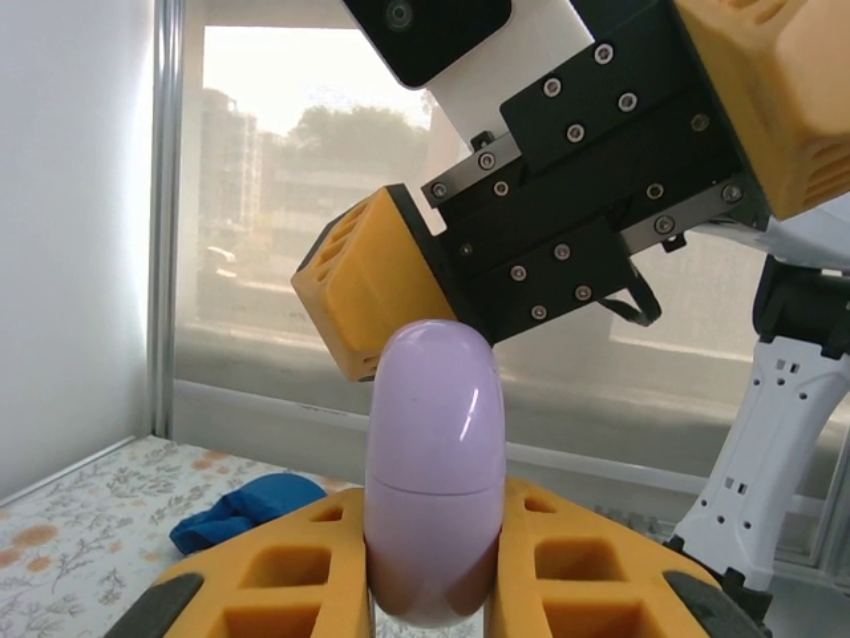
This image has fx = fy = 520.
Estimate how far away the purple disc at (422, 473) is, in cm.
7.1
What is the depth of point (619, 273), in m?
0.161
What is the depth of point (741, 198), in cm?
15.1
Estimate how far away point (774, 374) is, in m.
0.416
